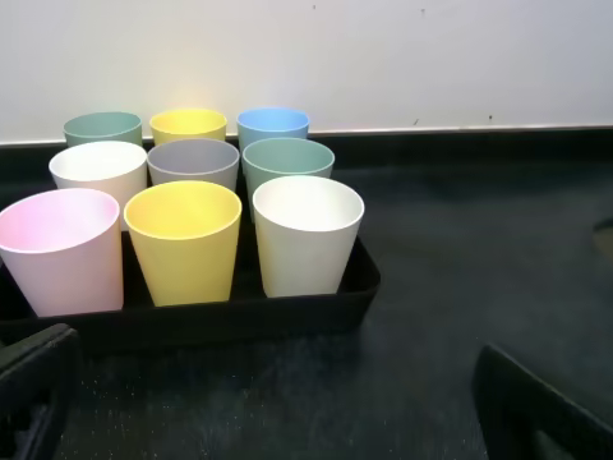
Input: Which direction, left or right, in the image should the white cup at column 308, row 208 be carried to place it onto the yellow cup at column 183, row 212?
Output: Left.
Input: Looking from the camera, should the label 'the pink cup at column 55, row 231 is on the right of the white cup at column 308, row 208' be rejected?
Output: Yes.
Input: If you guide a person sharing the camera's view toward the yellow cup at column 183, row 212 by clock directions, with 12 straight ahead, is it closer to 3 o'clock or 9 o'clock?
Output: 9 o'clock.
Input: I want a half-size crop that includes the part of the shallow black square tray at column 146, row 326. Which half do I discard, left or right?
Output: Right.
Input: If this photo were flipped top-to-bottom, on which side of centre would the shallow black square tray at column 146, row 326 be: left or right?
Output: Left.
